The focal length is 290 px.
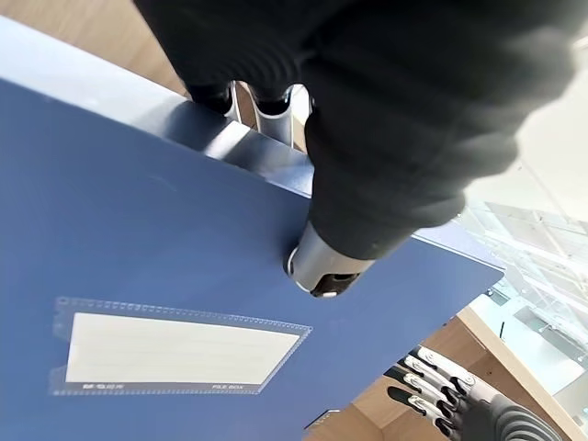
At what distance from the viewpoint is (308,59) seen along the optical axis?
6.0 cm

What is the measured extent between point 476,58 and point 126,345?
6.37 inches

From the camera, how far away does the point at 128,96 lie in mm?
89

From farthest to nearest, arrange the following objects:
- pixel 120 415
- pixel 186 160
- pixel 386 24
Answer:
1. pixel 120 415
2. pixel 186 160
3. pixel 386 24

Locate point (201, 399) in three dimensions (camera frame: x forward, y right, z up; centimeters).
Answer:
(17.8, -6.0, -10.0)

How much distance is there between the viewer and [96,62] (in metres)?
0.09

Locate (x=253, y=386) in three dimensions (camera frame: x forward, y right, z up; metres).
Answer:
(0.181, -0.029, -0.094)

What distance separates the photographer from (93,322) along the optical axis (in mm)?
123

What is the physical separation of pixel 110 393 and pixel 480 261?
0.693 feet

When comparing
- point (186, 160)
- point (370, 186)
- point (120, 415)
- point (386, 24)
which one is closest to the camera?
point (386, 24)

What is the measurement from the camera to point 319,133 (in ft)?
0.23

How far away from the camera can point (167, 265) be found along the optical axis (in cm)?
11.4

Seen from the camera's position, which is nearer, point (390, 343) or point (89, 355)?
point (89, 355)

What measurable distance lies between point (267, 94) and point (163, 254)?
7.3 centimetres

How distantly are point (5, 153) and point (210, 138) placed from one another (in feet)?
0.18

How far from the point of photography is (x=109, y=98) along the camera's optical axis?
8.4 cm

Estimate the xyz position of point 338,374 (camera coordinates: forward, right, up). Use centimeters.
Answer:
(19.8, 2.7, -9.5)

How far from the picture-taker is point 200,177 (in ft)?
0.31

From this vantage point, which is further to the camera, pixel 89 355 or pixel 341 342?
pixel 341 342

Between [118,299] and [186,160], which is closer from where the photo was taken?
[186,160]

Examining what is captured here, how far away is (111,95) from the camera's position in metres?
0.09

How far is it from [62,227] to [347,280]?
0.10 m

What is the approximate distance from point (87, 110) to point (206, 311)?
9.0 centimetres
